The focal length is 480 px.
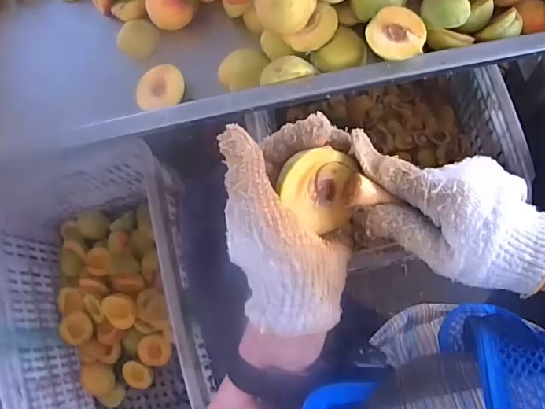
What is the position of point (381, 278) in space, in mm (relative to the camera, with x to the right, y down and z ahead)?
(196, 138, 855)

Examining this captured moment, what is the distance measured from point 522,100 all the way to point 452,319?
1.710 feet

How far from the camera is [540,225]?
1.001ft

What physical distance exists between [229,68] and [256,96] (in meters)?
0.057

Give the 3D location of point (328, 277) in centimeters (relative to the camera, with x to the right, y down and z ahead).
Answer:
(3.7, 4.8, 31.5)

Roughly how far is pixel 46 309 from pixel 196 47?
57.7cm

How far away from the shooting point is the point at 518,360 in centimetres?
28.9

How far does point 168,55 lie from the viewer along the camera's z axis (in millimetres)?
578

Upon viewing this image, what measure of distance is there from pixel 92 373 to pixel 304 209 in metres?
0.732

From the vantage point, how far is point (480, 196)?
295mm

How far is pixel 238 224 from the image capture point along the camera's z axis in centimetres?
30.2

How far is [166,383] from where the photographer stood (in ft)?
2.912

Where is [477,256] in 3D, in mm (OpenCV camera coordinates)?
(133, 37, 295)

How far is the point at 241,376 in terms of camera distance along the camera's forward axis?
1.067 ft

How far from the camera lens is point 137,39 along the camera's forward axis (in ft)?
1.850

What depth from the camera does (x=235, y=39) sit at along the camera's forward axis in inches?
23.88
